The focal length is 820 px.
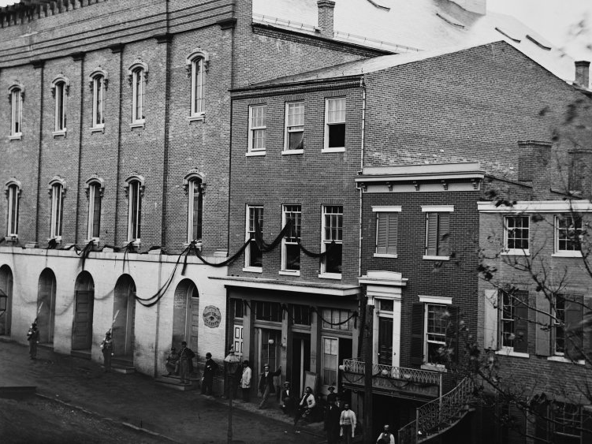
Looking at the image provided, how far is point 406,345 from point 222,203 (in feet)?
30.4

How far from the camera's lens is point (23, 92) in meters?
39.4

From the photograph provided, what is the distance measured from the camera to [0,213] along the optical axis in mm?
40650

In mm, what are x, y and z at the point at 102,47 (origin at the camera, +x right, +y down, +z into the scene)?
(-8180, -7352, 34805)

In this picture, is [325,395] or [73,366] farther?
[73,366]

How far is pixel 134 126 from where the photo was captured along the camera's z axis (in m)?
32.9

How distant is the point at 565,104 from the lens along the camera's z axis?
3318 cm

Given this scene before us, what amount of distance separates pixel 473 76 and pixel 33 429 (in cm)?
1850

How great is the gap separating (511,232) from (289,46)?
43.7ft

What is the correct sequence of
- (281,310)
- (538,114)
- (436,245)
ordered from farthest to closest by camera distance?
1. (538,114)
2. (281,310)
3. (436,245)

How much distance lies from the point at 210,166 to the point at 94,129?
327 inches

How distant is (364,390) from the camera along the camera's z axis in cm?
2181

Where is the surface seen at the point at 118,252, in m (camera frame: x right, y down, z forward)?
(-7.16, 1.24, 33.31)

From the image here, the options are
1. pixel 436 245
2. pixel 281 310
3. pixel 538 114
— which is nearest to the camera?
pixel 436 245

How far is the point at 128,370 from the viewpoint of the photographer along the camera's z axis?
3124 centimetres

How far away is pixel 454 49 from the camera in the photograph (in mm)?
28529

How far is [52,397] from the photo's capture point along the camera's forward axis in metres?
26.6

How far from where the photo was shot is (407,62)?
85.6 feet

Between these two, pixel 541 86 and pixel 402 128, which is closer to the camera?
pixel 402 128

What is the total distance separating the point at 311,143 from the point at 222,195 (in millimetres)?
4604

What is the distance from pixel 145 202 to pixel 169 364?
6.67 metres

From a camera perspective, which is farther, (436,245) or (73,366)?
(73,366)

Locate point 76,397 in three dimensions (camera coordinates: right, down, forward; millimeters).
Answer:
(-7207, 5738, 27060)
